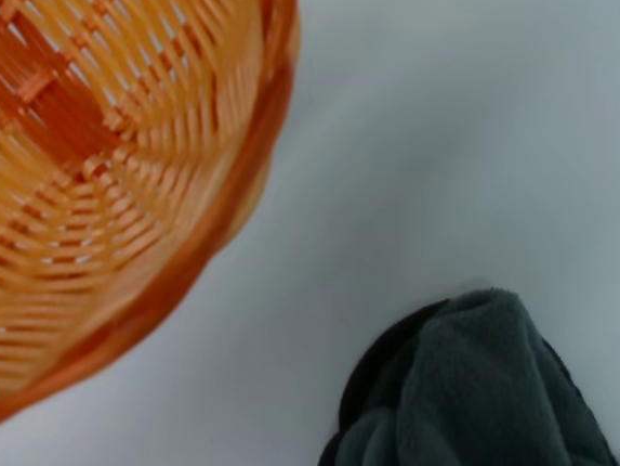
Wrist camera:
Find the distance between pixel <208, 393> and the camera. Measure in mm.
278 mm
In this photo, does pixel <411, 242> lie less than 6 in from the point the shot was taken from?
no
